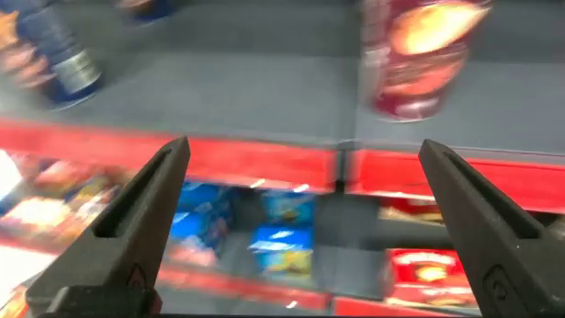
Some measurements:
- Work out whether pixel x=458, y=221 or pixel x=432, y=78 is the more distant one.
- Pixel x=432, y=78
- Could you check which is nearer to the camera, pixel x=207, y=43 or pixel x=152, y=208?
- Pixel x=152, y=208
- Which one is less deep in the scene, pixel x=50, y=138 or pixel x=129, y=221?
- Pixel x=129, y=221
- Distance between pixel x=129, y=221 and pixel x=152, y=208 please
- 0.8 centimetres
